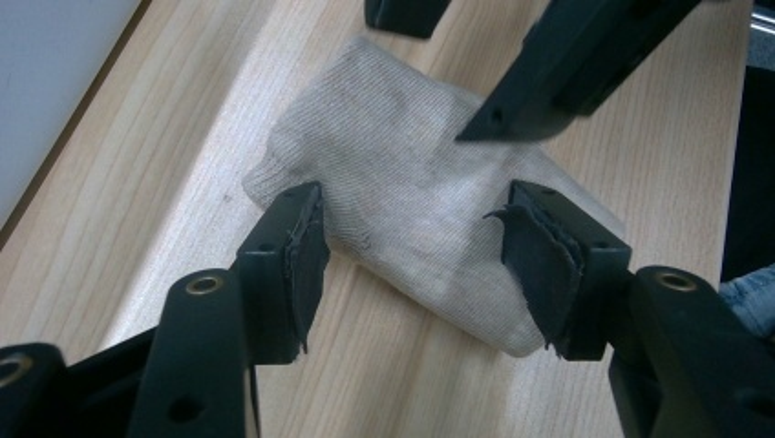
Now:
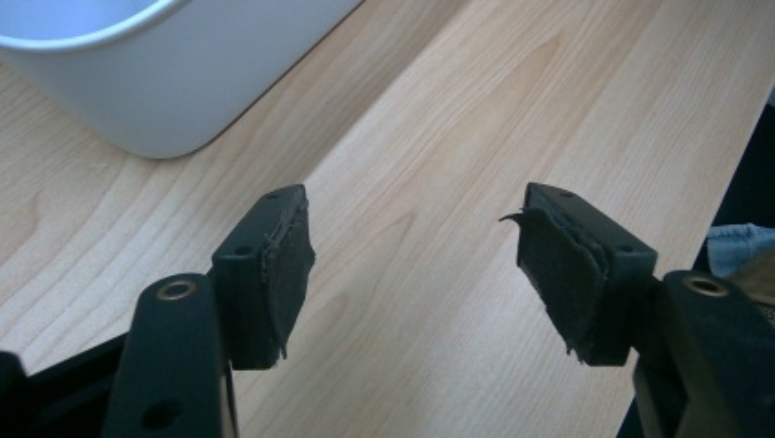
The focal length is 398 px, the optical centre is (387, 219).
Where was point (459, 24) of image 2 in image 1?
[165, 255]
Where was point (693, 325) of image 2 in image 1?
on the gripper
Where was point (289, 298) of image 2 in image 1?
on the gripper
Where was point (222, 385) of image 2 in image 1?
on the gripper
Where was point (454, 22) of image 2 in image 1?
[155, 254]
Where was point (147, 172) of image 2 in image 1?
out of view
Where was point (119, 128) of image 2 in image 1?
out of view
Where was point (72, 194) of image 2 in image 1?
out of view
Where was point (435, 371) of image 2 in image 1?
out of view
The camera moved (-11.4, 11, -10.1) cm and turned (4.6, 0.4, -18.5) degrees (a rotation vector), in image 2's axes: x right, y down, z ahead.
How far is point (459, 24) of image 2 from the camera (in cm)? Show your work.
Match in image 1: (165, 255)
Lens distortion: small
Corrected for the turn = (165, 255) rotated by (-4.6, -0.4, 18.5) degrees = (156, 213)
Disparity in x = 156 - 459 = -303 px
Pixels from centre = 156 - 387 = -231 px
Depth = (focal length × move right - pixels from centre × move ahead) / disparity = (398 × (-11.4) - (-231) × (-10.1)) / (-303) = (-4537.2 - 2333.1) / (-303) = -6870.3 / (-303) = 22.7 cm
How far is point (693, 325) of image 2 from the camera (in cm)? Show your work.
Match in image 1: it moves with the camera, so can't triangulate
Depth by eye ≈ 6.0 cm
